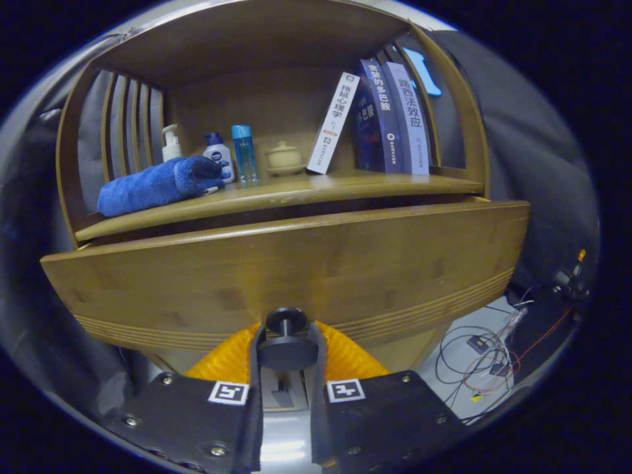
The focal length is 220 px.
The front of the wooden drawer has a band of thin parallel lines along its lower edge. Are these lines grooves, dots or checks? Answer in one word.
Grooves
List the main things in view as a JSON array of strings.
["wooden shelf unit", "drawer", "rolled blue cloth", "white pump bottle", "white and dark blue bottle", "clear blue bottle", "small lidded pot", "books", "gripper", "cables"]
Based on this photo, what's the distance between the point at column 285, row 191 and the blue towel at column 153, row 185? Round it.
16 centimeters
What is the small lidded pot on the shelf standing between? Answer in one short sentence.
The small lidded pot stands between a clear blue bottle and a leaning white book.
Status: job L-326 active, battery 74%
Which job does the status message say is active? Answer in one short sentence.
The active job is L-326.
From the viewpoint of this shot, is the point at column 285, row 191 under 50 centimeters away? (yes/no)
Yes
